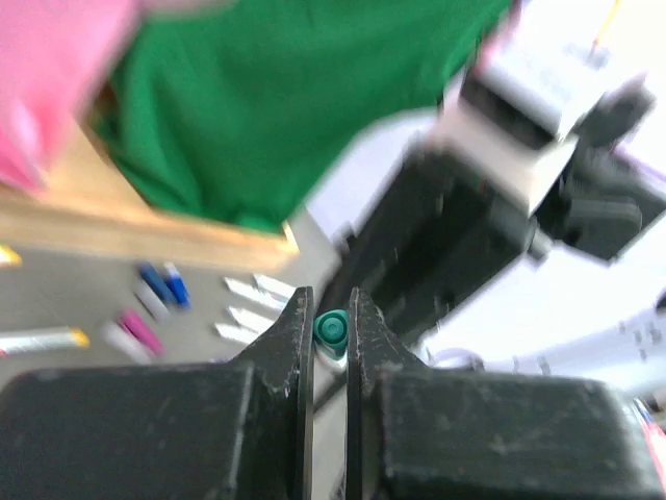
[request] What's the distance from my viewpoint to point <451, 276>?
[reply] 0.179 m
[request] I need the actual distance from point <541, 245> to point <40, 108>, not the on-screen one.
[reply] 0.277 m
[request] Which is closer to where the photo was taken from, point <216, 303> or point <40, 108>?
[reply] point <40, 108>
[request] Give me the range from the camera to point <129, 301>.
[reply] 0.345 m
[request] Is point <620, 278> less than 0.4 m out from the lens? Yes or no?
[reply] no
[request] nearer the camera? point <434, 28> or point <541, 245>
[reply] point <541, 245>
